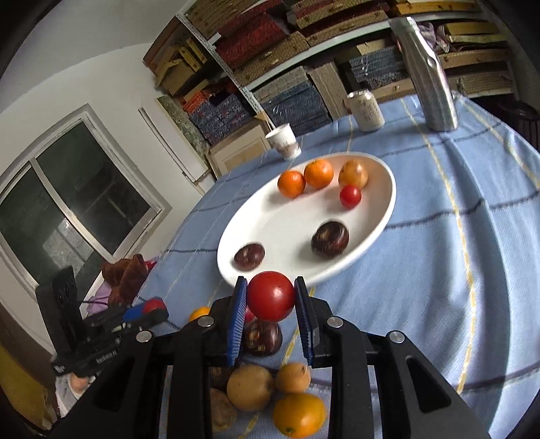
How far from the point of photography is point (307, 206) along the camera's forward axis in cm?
30.4

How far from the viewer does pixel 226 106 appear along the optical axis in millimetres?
1378

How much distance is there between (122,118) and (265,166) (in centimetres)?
139.4

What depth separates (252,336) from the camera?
0.175 metres

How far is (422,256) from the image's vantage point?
152 mm

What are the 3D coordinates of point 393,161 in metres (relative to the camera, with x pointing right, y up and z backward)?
(0.189, 0.107, -0.269)

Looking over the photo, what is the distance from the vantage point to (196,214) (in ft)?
2.045

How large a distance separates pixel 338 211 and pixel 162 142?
1603mm

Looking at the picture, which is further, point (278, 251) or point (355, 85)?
point (355, 85)

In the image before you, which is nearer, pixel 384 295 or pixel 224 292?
pixel 384 295

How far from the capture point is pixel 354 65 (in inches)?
33.07

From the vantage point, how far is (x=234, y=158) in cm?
150.2

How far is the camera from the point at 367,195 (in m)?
0.238

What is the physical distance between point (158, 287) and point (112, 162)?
1316 millimetres

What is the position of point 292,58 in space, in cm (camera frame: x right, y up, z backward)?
(12.7, 102.0, -91.7)

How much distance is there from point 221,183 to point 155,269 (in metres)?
0.381

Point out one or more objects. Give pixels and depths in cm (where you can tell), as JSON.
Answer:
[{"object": "small tomato", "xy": [350, 196], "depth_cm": 23.1}, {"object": "paper cup", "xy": [285, 141], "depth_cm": 48.8}, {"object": "metal bottle", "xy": [429, 78]}, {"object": "can", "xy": [366, 111], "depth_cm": 35.0}, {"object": "orange", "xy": [299, 415]}]

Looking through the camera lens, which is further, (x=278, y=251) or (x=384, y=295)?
(x=278, y=251)
